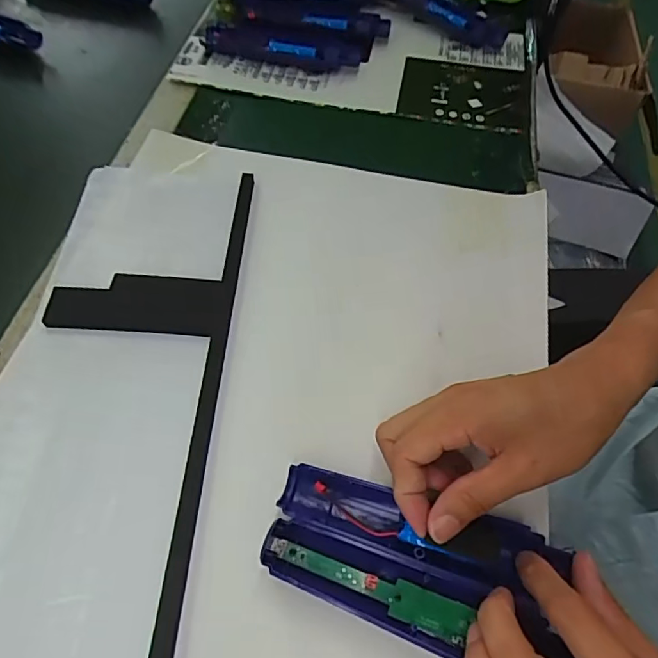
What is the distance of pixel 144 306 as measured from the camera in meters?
0.38

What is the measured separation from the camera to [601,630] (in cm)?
23.0

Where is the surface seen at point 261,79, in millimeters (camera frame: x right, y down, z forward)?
(-71, -262, 538)

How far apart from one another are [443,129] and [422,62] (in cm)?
12.3

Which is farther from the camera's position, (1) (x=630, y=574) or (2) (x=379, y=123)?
(2) (x=379, y=123)

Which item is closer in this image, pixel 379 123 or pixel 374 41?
pixel 379 123

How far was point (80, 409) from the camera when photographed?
13.39 inches

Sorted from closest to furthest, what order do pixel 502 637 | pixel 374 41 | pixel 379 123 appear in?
pixel 502 637
pixel 379 123
pixel 374 41

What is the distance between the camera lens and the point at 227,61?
0.55 m

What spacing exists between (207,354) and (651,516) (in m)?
0.31

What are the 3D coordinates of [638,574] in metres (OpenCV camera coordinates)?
(0.207, 0.165, 0.343)

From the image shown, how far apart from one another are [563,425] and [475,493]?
0.06 meters

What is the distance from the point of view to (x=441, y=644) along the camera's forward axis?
0.27 metres

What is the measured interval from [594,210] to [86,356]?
1.21 m

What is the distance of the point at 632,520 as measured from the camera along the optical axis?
13.43 inches

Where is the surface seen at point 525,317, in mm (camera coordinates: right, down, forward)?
(155, -9, 405)

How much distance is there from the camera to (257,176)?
462mm

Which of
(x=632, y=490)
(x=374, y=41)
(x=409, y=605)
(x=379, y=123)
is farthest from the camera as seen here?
(x=374, y=41)

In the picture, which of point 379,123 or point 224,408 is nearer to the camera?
point 224,408

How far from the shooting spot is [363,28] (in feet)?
1.94

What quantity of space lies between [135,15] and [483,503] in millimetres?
675

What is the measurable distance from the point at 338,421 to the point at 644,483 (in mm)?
231

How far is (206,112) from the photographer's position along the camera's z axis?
506mm
